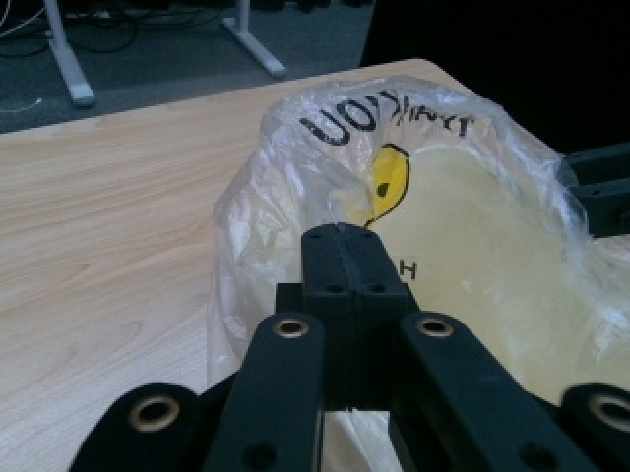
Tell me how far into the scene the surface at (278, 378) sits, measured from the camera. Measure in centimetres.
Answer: 6.2 cm
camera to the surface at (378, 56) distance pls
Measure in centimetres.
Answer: 150.1 cm
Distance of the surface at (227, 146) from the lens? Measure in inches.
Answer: 16.7 in
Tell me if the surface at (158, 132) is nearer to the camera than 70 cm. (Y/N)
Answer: Y
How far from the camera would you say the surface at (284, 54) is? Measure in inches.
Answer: 75.5 in
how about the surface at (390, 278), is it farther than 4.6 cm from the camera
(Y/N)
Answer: Y
